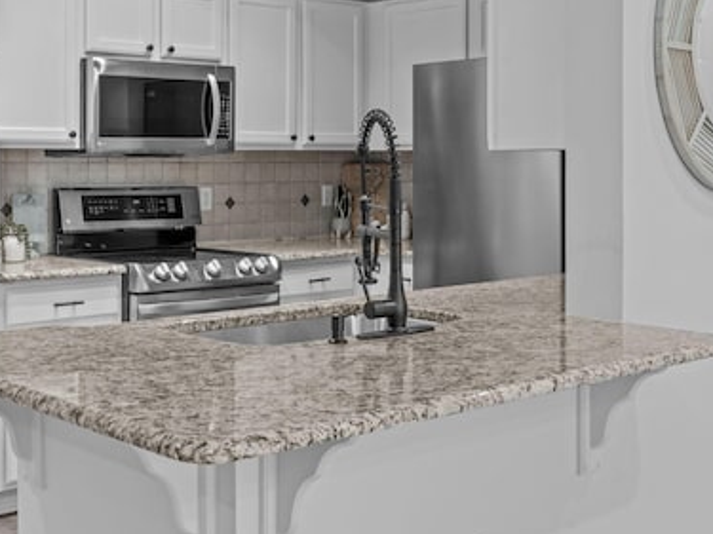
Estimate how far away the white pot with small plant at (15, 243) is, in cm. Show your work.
Opposite edges: (13, 222), (15, 264)
Physical size ~ 17.5 cm
Size in the image = sqrt((15 - 13)**2 + (264 - 222)**2) = 42 px
Focal length ~ 1070 px
Depth = focal length * physical size / size in the image = 1070 * 17.5 / 42 = 445.8 cm
